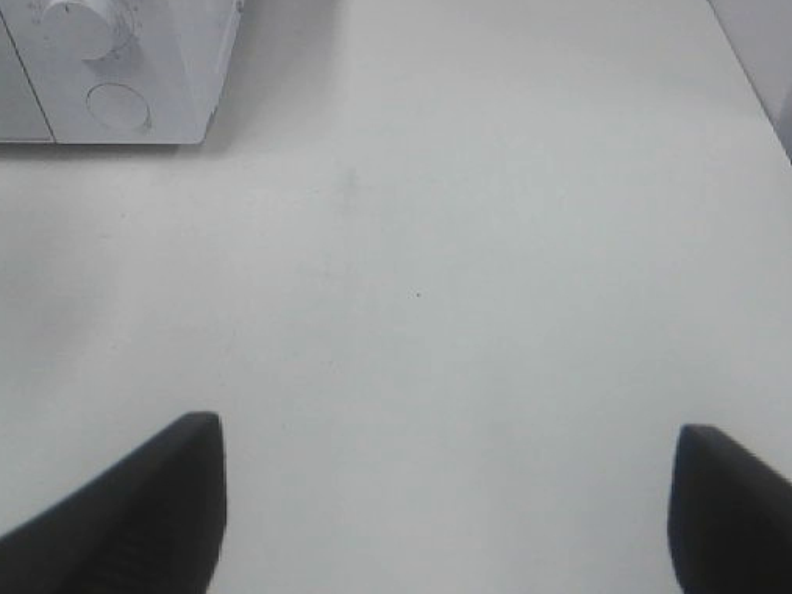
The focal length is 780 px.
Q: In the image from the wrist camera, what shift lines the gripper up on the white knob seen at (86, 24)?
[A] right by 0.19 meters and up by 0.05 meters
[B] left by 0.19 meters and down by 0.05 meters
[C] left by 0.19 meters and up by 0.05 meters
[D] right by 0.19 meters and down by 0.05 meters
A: [C] left by 0.19 meters and up by 0.05 meters
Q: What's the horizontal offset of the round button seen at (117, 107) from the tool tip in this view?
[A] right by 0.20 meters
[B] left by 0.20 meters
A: [B] left by 0.20 meters
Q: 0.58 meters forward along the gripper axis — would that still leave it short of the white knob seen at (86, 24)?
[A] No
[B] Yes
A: [A] No
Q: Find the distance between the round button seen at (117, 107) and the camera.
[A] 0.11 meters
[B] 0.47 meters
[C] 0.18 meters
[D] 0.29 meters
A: [B] 0.47 meters
